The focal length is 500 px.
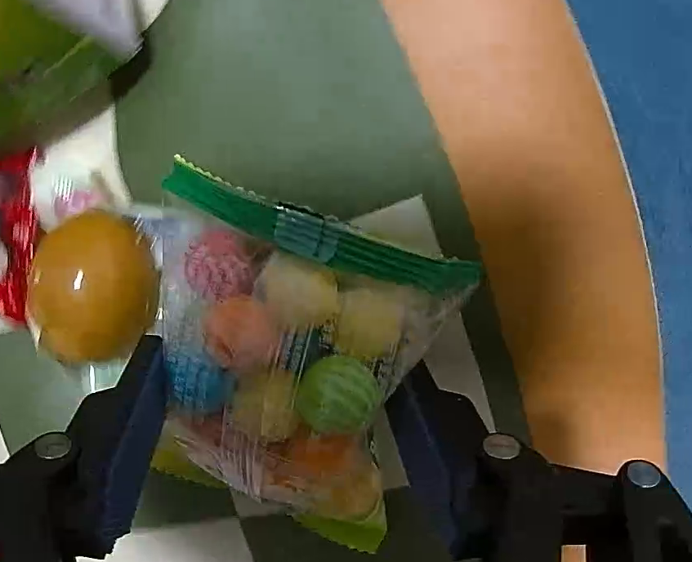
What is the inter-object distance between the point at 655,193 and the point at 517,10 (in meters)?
0.050

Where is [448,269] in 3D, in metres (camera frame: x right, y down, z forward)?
(0.019, -0.002, 0.091)

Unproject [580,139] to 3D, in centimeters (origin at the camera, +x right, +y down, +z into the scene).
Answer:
(5.1, -2.8, 9.7)

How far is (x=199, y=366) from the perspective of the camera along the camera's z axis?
0.307ft

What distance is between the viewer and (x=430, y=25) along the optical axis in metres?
0.098

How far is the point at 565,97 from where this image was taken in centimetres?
9.6

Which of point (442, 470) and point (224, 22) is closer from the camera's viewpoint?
point (442, 470)

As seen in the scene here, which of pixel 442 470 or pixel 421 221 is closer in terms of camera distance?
pixel 442 470

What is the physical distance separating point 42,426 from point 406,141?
13.4cm

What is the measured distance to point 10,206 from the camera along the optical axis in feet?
0.407

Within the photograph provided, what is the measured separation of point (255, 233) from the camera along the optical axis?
0.088m

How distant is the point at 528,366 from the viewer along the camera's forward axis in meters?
0.107

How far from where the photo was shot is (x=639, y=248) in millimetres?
99

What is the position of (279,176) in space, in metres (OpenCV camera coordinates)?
(-0.015, -0.023, 0.110)

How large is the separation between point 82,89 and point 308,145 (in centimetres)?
6.5

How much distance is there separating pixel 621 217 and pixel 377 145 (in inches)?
2.25

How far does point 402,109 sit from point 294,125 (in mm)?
24

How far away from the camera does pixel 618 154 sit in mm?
97

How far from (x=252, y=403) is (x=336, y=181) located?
50 mm

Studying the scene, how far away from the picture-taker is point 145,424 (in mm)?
88
